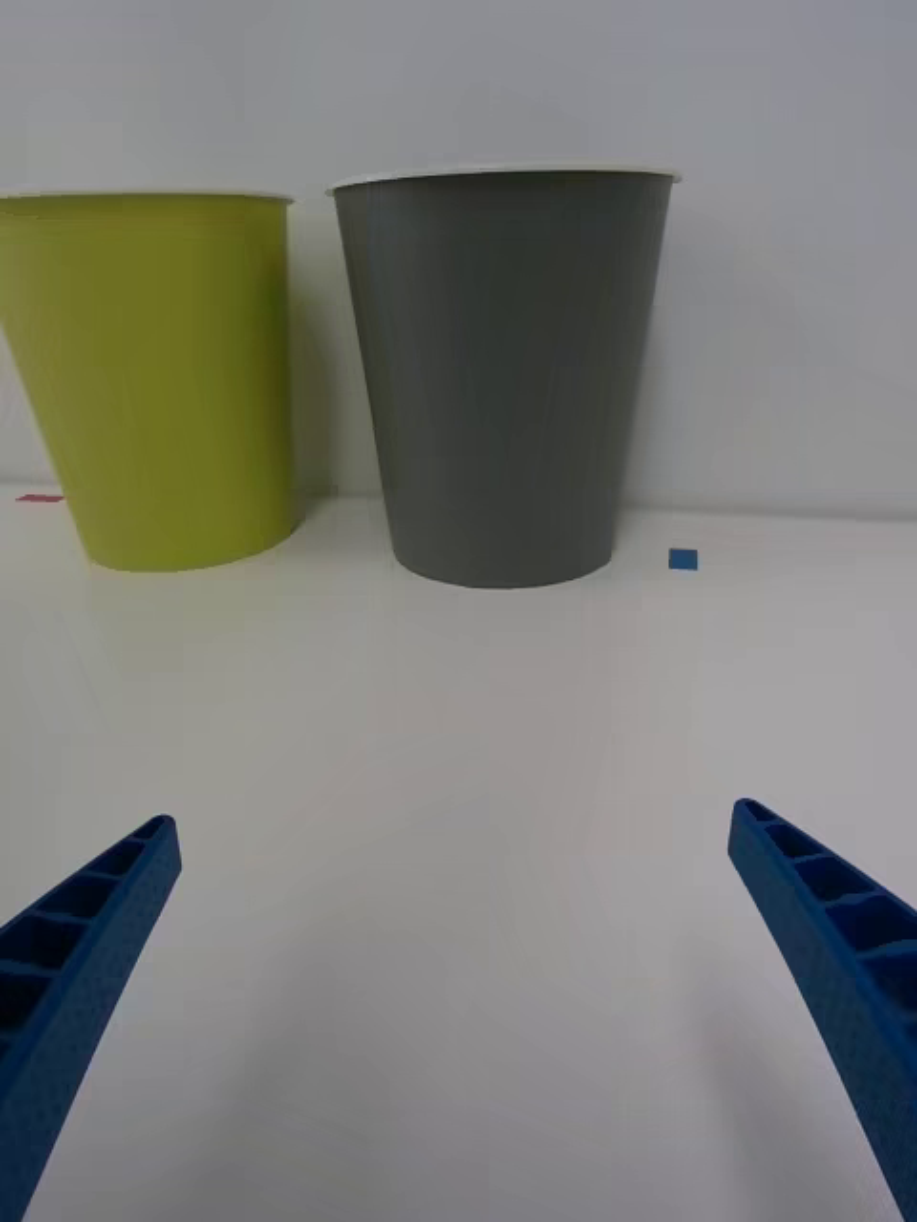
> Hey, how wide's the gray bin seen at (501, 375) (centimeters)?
16.3
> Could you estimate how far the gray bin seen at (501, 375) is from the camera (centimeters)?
40.3
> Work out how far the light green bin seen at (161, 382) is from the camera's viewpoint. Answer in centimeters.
45.3
